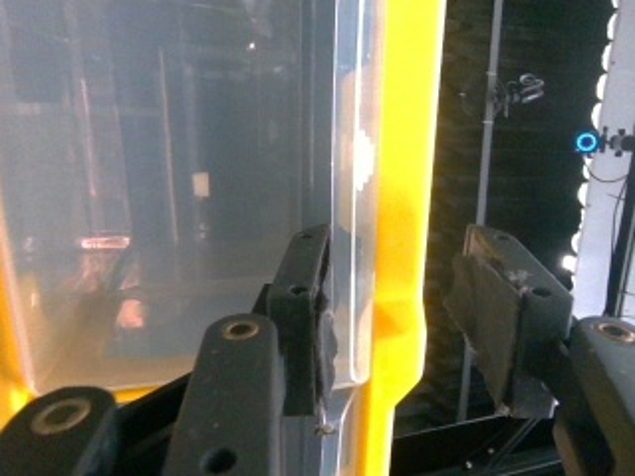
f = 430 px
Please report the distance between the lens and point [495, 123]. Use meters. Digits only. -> 2.206
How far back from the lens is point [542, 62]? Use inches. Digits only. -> 86.7
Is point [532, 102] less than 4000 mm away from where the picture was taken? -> Yes
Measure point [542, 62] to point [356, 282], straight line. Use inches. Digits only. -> 102.7
